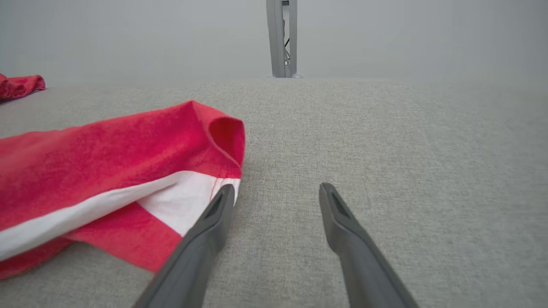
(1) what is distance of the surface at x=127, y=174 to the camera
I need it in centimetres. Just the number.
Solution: 11.8
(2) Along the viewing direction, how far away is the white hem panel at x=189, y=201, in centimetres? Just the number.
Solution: 12.6
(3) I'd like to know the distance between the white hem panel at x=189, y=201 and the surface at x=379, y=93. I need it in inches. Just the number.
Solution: 9.6
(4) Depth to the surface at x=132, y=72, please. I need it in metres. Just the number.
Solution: 0.627
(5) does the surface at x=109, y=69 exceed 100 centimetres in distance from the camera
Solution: no
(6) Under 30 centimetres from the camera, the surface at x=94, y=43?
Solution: no
